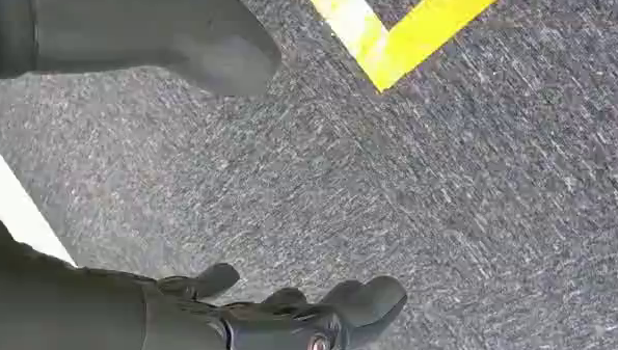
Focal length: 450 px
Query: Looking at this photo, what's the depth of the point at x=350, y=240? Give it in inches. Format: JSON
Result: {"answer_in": 28.6}
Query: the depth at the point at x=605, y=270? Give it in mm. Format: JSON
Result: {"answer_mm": 563}
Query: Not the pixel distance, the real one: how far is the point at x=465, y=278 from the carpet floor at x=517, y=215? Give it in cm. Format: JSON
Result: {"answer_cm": 12.2}
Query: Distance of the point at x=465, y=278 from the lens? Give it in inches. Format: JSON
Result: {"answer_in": 25.7}
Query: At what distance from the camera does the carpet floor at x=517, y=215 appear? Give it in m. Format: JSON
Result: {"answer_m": 0.592}
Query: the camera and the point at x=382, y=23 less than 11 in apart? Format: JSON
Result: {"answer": false}
